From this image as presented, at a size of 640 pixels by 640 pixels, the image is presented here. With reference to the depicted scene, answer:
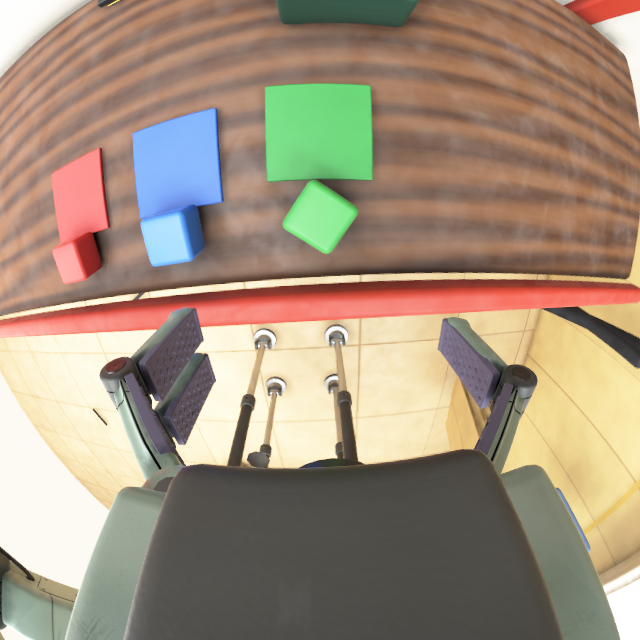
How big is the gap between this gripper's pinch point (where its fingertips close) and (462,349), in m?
0.07

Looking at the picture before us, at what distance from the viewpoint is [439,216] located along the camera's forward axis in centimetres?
25.2

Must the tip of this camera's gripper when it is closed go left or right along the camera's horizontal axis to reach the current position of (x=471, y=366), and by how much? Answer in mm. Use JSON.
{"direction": "right", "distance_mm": 62}

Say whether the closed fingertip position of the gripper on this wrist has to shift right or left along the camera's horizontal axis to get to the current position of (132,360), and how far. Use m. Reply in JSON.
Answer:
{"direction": "left", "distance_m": 0.068}

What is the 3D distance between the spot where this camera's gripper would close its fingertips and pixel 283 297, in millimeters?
127

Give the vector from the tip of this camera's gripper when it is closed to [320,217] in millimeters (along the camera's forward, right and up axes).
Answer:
(83, -1, 95)

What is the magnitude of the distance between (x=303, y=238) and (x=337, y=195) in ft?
0.15

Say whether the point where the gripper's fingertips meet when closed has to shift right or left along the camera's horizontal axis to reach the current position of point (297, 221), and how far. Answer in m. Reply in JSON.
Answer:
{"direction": "left", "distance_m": 0.020}

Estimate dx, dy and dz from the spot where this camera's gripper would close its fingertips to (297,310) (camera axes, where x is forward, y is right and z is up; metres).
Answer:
(0.120, -0.022, 0.019)

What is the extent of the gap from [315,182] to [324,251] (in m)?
0.06

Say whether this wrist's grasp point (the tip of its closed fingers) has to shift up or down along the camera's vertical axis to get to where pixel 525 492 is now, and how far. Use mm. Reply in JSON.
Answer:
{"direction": "down", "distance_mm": 19}

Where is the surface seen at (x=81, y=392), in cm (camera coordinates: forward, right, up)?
(130.5, -160.5, -48.8)

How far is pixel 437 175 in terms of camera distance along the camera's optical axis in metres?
0.23

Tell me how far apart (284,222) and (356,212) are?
0.200 feet

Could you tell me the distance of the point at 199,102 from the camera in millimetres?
193

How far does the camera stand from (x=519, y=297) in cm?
25.0

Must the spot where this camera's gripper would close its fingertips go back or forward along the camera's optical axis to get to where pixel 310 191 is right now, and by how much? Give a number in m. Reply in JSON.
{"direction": "forward", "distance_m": 0.073}

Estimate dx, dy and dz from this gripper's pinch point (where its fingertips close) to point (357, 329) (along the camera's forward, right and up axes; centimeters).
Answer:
(99.5, 15.4, -2.9)

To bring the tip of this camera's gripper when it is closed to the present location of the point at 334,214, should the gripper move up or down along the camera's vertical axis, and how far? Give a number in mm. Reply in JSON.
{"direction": "up", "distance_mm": 97}

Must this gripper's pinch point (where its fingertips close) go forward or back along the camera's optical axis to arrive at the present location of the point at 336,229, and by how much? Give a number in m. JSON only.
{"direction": "forward", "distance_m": 0.088}
